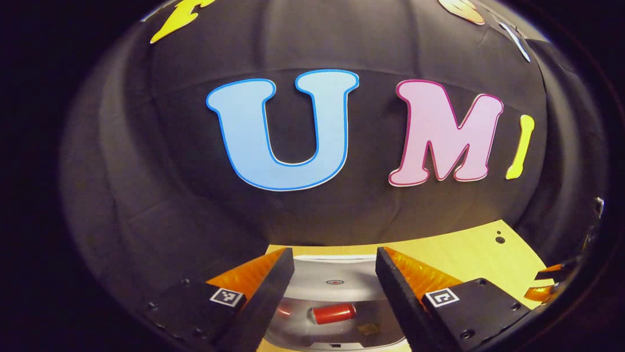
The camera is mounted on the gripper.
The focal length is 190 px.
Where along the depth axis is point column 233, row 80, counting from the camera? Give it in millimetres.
Point column 233, row 80 sits about 333 mm away.
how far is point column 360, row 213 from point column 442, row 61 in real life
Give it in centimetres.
54.7 cm or so.
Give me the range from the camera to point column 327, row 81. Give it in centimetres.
That's 34.4 cm.
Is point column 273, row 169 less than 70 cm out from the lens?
Yes
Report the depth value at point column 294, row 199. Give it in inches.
The depth is 19.8 in.
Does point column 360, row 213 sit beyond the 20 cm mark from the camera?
Yes
